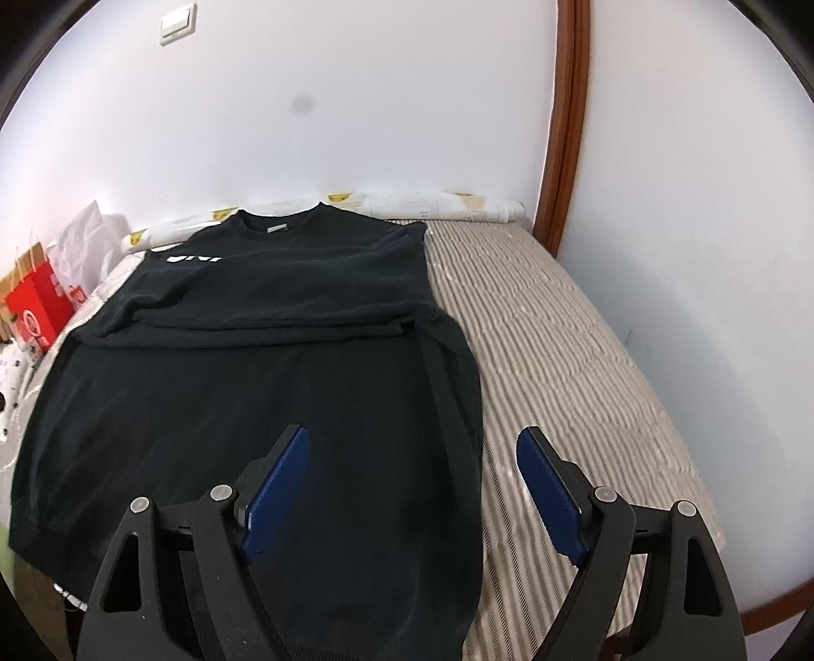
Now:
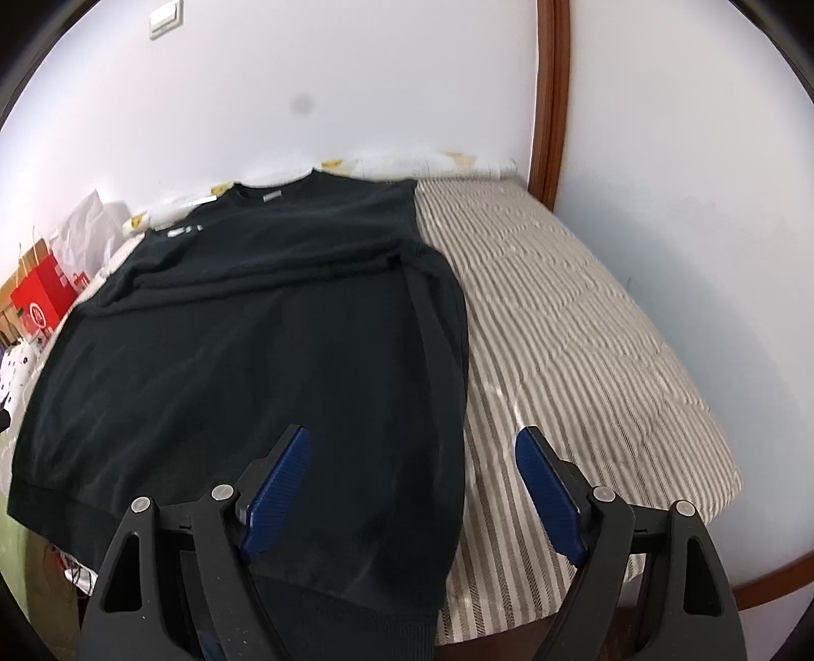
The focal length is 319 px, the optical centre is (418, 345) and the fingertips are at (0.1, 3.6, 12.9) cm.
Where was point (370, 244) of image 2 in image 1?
[384, 308]
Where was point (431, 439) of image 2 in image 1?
[449, 524]
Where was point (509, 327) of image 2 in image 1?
[520, 403]
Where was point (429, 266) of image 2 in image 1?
[444, 336]
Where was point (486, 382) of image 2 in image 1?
[498, 463]
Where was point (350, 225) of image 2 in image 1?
[362, 282]
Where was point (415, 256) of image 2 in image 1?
[430, 323]
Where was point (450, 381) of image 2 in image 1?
[466, 464]
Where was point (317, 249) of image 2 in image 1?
[328, 309]
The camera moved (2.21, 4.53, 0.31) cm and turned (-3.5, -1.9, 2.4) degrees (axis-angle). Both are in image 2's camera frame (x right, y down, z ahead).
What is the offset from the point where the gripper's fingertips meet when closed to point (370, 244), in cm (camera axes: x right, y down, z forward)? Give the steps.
Match in image 1: (384, 308)
Lens distortion: too large to triangulate
Depth by eye: about 29.8 cm
Right of the camera: about -4.8 cm
Down from the camera: about -9.9 cm
Offset = (right, down, depth) - fingertips = (-4.8, -9.9, 29.8) - (0.1, 3.6, 12.9) = (-4.9, -13.5, 16.9) cm
Between the fingers? no
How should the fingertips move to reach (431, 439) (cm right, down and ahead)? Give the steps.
Match in image 1: (449, 524)
Lens distortion: too large to triangulate
Depth by eye: about 18.0 cm
Right of the camera: about 0.7 cm
Down from the camera: about 5.5 cm
Offset = (right, down, depth) - fingertips = (0.7, 5.5, 18.0) - (0.1, 3.6, 12.9) = (0.6, 1.9, 5.1) cm
Between the fingers? no
